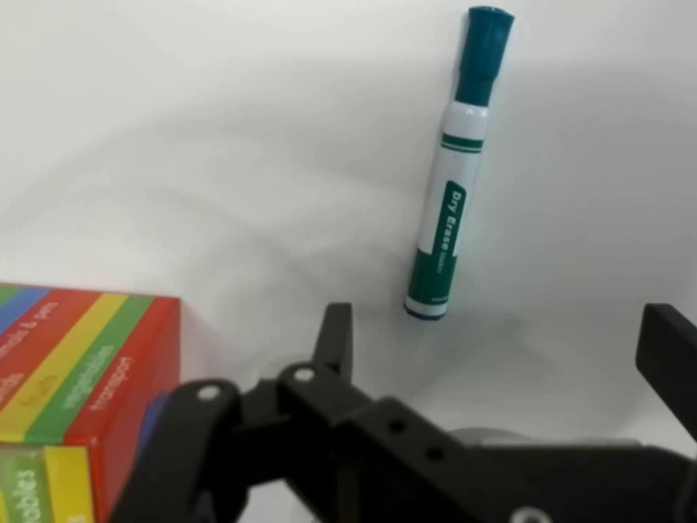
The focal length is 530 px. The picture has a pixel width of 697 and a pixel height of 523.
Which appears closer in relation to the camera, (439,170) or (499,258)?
(439,170)

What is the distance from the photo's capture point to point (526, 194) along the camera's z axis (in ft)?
0.813

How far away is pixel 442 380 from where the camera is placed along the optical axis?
0.288 m

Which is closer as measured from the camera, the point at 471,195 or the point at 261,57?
the point at 261,57

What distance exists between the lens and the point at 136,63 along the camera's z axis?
0.730ft

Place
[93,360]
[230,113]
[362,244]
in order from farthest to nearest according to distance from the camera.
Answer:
[362,244] > [230,113] > [93,360]

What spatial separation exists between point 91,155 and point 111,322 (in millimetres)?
71

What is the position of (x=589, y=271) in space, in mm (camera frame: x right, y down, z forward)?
(124, 5, 265)

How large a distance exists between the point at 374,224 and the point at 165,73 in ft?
0.353

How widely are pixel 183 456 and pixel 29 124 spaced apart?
19.3 cm

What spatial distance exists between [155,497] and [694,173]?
0.267 m

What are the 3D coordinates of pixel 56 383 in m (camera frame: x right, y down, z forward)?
(-0.101, 0.043, 0.196)

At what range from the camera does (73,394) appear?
19.1cm

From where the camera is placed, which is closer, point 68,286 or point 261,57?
point 261,57

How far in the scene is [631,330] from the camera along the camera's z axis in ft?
0.921

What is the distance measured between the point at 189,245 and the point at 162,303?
0.030 meters

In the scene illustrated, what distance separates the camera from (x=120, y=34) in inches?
8.59

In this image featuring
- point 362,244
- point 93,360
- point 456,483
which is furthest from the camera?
point 362,244

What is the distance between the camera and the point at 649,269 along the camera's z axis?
266mm

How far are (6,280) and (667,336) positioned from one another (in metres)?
0.269

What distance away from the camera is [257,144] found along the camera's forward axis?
0.236 m

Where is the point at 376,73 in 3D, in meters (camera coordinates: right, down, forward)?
(0.012, -0.080, 0.225)

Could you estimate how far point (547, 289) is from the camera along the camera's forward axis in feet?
0.881
